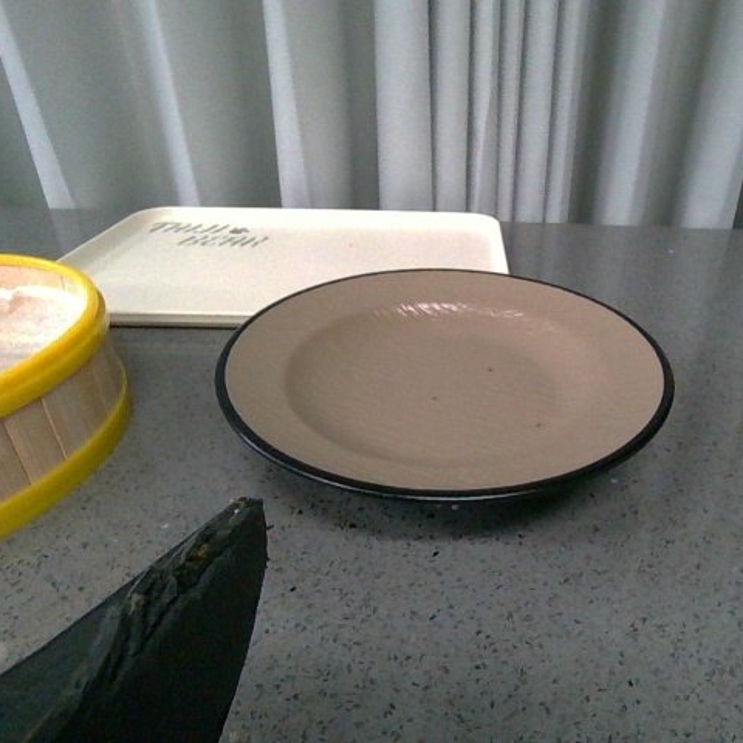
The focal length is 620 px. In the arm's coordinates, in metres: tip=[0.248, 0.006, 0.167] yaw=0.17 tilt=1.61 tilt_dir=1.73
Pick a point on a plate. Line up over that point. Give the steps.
Plate: at (445, 380)
Going straight down, the gripper lands: below the image
Gap right in the image ≈ -0.013 m
Gap up in the image ≈ 0.223 m
Image right, in the arm's axes = (cos(yaw), sin(yaw)) = (cos(0.17), sin(0.17)) = (0.986, 0.169)
Image up, in the arm's axes = (-sin(yaw), cos(yaw)) = (-0.169, 0.986)
Move = gap right * image right + gap up * image up = -0.013 * (0.986, 0.169) + 0.223 * (-0.169, 0.986) = (-0.051, 0.218) m
New position = tip + move = (0.248, 0.006) + (-0.051, 0.218) = (0.197, 0.224) m
Distance to move = sqrt((-0.051)^2 + 0.218^2) = 0.224 m
Lined up already (within 0.02 m)? 0.224 >= 0.02, so no
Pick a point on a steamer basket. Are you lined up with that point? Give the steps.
Steamer basket: at (27, 403)
Going straight down, the gripper lands: below the image
Gap right in the image ≈ -0.188 m
Gap up in the image ≈ 0.145 m
Image right, in the arm's axes = (cos(yaw), sin(yaw)) = (cos(0.17), sin(0.17)) = (0.986, 0.169)
Image up, in the arm's axes = (-sin(yaw), cos(yaw)) = (-0.169, 0.986)
Move = gap right * image right + gap up * image up = -0.188 * (0.986, 0.169) + 0.145 * (-0.169, 0.986) = (-0.210, 0.111) m
New position = tip + move = (0.248, 0.006) + (-0.210, 0.111) = (0.038, 0.117) m
Distance to move = sqrt((-0.210)^2 + 0.111^2) = 0.238 m
Lined up (within 0.02 m)? 0.238 >= 0.02, so no
